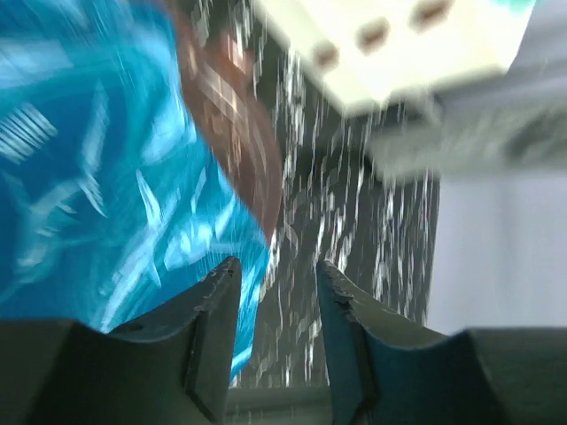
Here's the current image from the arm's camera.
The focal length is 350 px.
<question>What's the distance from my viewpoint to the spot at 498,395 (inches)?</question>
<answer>1.3 inches</answer>
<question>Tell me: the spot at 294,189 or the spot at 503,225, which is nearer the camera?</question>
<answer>the spot at 294,189</answer>
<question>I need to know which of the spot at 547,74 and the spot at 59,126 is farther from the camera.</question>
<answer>the spot at 547,74</answer>
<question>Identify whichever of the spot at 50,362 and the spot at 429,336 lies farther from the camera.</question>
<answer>the spot at 429,336</answer>
